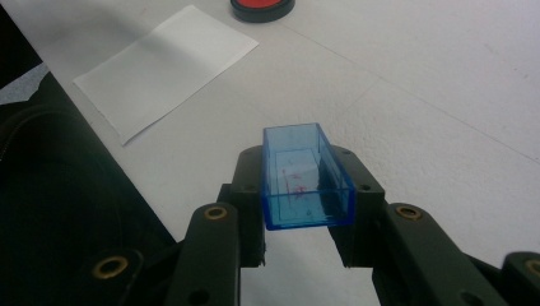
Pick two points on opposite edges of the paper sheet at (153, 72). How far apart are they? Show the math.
True span ≈ 14.6 cm
Endpoints: (100, 111), (221, 24)
Apparent span = √((221 - 100)² + (111 - 24)²) = 149 px
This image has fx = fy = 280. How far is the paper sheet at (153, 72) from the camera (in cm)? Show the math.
Depth = focal length · true span / apparent span = 280 · 14.6 / 149 = 27.4 cm
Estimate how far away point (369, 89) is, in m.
0.223
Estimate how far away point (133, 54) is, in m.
0.279
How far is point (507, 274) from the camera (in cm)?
5.6
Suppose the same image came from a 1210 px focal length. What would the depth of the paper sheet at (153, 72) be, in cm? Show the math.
Depth = focal length · true span / apparent span = 1210 · 14.6 / 149 = 118.6 cm
